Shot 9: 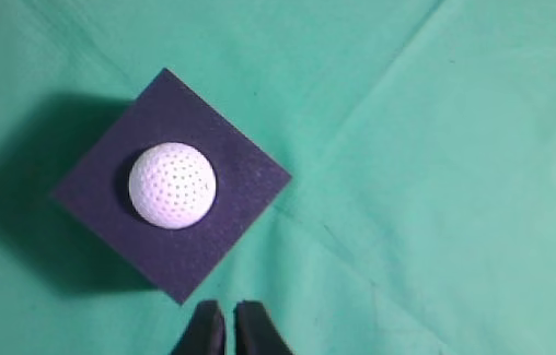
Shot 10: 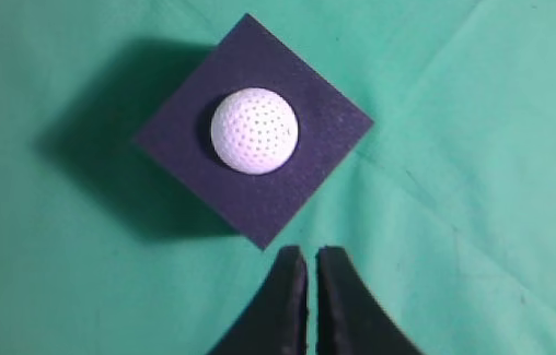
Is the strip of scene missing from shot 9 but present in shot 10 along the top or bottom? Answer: bottom
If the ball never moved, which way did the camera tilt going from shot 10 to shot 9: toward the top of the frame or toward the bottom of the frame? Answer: toward the top of the frame
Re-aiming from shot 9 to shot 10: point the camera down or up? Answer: down
